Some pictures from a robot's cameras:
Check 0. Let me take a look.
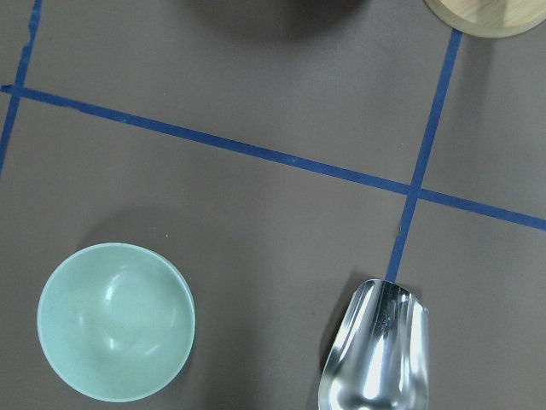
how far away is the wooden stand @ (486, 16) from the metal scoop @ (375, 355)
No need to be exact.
The 3D distance between the metal scoop @ (375, 355) and the wooden stand @ (486, 16) comes to 327 millimetres.

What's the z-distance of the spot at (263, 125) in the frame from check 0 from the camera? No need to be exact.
Measured from the camera, the spot at (263, 125) in the frame from check 0 is 382 millimetres away.

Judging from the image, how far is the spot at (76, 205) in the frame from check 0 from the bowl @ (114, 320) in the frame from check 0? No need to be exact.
The real-world distance between the spot at (76, 205) in the frame from check 0 and the bowl @ (114, 320) in the frame from check 0 is approximately 119 millimetres.

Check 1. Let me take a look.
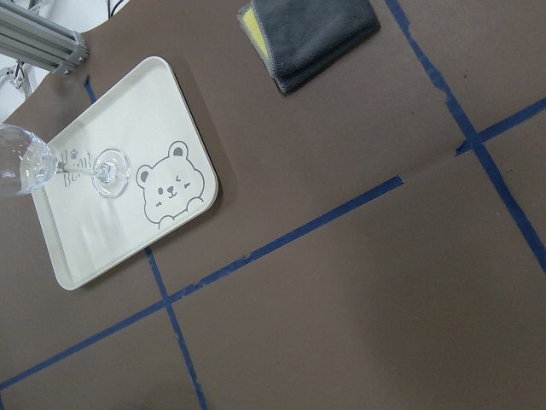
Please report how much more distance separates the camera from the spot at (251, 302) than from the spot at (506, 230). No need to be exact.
The spot at (251, 302) sits deeper in the scene than the spot at (506, 230), by 107 millimetres.

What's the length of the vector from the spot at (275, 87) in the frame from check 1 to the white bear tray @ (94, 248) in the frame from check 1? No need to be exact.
The vector from the spot at (275, 87) in the frame from check 1 to the white bear tray @ (94, 248) in the frame from check 1 has a length of 343 millimetres.

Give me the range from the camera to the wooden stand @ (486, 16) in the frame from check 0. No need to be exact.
The distance from the camera to the wooden stand @ (486, 16) in the frame from check 0 is 362 millimetres.

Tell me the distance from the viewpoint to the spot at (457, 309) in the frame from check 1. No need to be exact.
The spot at (457, 309) in the frame from check 1 is at a depth of 358 millimetres.

